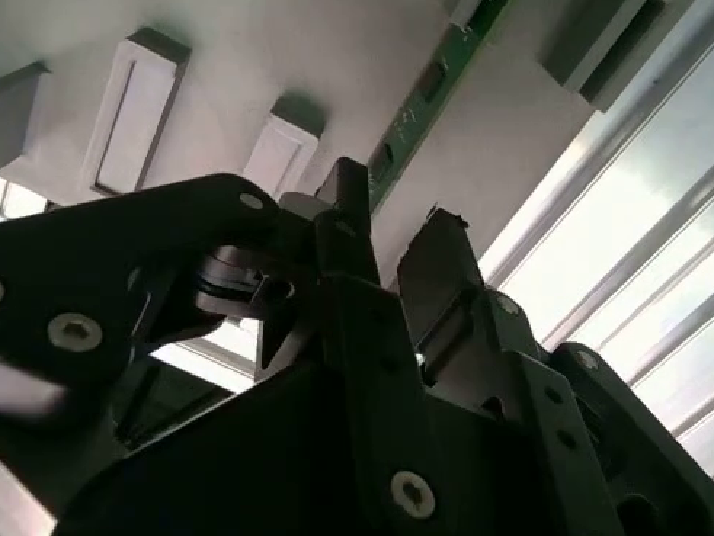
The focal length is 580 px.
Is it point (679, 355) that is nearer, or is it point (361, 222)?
point (361, 222)

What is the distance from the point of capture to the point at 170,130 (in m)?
0.190

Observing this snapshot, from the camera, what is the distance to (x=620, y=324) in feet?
0.767

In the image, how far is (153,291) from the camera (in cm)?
9.1

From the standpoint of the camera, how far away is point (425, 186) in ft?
0.647

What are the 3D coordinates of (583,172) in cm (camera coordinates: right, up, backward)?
(7.9, 3.3, -19.9)

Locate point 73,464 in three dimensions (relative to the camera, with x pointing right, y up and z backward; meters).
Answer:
(-0.032, -0.022, -0.066)

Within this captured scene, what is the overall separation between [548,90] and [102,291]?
14.9 cm

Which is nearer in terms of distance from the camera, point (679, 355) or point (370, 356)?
point (370, 356)

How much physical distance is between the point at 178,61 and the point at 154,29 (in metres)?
0.014

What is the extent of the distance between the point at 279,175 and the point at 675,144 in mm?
133

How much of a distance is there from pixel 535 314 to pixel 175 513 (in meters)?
0.196

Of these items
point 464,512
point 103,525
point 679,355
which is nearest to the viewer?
point 103,525

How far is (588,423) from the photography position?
0.111m

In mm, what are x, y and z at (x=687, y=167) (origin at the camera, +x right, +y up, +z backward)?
(113, 34, -196)

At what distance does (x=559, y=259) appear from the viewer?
218 millimetres

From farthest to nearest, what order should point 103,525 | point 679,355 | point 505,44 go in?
point 679,355 → point 505,44 → point 103,525

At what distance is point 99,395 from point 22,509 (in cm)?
1.4

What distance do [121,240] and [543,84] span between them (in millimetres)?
140

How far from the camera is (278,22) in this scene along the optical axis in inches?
6.68

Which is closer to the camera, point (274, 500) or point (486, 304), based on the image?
point (274, 500)

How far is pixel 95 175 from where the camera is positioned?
189 millimetres

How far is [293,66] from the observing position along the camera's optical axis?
17.6cm
